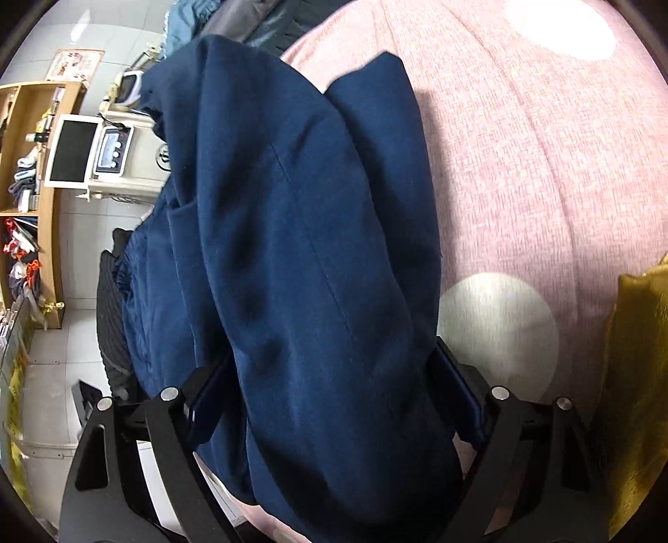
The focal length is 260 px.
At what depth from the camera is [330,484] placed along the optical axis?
0.239 ft

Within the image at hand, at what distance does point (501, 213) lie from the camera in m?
0.096

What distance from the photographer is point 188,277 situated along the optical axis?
10.0cm

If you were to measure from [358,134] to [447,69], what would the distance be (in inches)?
3.03

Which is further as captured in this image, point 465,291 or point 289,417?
point 465,291

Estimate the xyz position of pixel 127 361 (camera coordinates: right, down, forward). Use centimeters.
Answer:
(-52.9, 23.1, 47.9)

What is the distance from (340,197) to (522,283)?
3.39 inches

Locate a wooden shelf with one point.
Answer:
(47, 192)

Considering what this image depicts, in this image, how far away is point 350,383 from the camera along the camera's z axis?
0.246ft

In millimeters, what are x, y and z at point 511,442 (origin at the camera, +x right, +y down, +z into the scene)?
(49, 47, 46)

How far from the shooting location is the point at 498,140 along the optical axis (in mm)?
92

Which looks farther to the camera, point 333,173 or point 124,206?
point 124,206

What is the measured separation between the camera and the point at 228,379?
0.304ft

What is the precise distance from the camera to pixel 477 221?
105mm

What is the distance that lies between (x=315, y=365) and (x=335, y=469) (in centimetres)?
4.2

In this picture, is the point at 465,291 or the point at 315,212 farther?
the point at 465,291

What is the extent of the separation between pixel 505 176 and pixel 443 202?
0.035m

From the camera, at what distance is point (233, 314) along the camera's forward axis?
0.088 meters
